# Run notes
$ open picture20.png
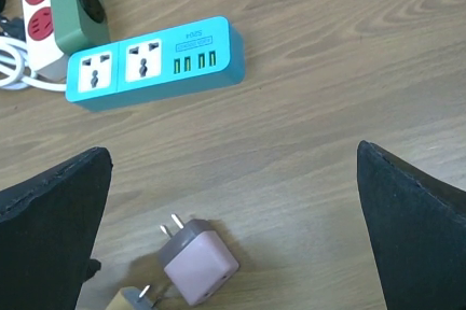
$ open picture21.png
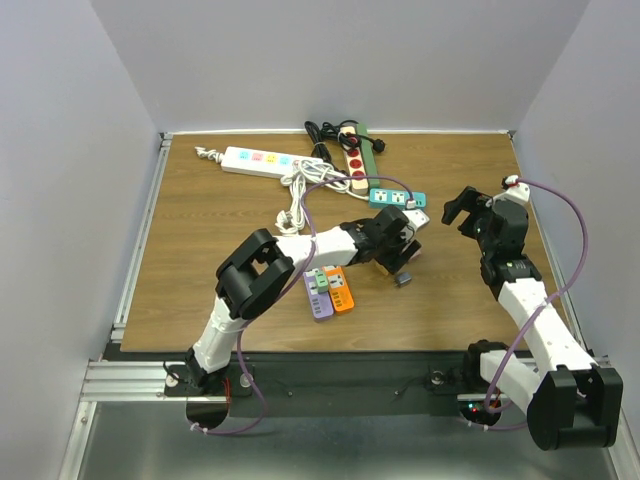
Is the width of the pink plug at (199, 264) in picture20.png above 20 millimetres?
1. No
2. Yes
2. Yes
